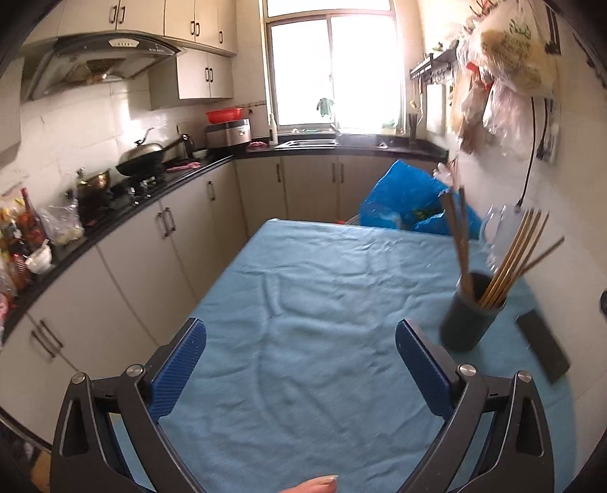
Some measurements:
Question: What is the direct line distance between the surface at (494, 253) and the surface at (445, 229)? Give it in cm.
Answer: Close to 19.1 centimetres.

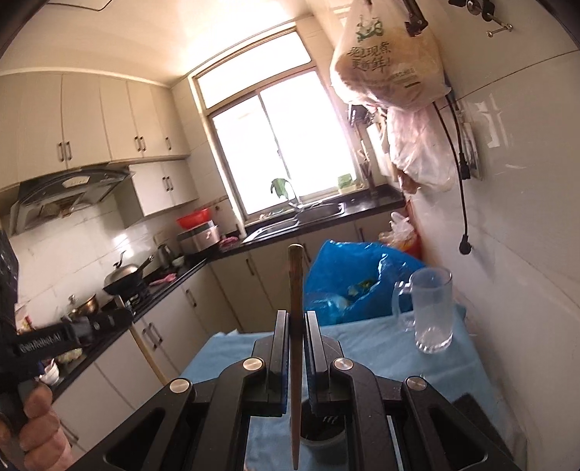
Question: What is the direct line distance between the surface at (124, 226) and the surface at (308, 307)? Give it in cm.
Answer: Close to 169.3 centimetres.

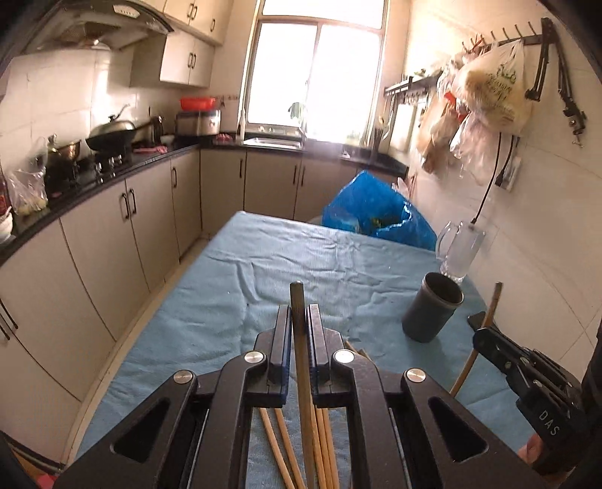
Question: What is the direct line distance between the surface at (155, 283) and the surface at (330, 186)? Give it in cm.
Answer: Close to 129.4 centimetres.

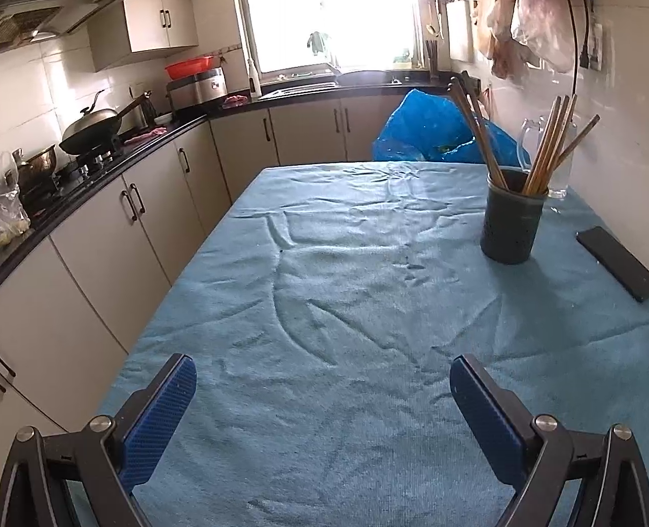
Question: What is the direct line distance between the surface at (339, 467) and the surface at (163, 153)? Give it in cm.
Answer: Close to 136.2 centimetres.

